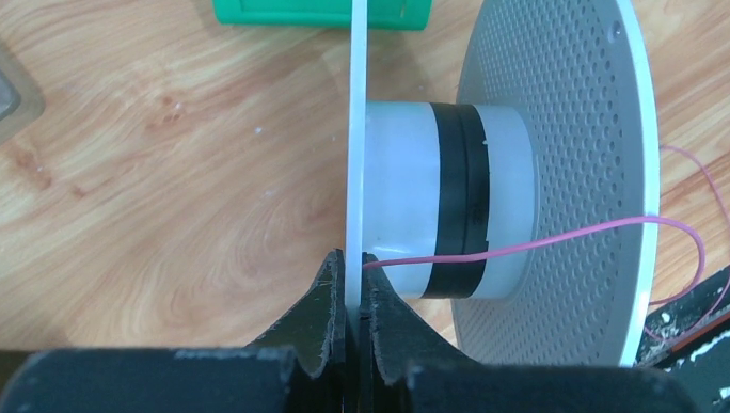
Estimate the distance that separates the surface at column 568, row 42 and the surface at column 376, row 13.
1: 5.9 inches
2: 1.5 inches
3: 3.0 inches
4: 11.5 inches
1
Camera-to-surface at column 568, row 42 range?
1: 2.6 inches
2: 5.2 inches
2
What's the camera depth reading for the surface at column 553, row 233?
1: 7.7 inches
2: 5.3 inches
2
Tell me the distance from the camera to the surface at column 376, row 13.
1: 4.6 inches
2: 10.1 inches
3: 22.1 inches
2
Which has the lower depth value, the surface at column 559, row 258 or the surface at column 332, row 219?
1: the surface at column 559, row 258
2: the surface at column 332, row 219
1
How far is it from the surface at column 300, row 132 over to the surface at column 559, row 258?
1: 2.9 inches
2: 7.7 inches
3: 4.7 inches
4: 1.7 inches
2
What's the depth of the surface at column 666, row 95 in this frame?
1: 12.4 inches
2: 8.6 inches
1
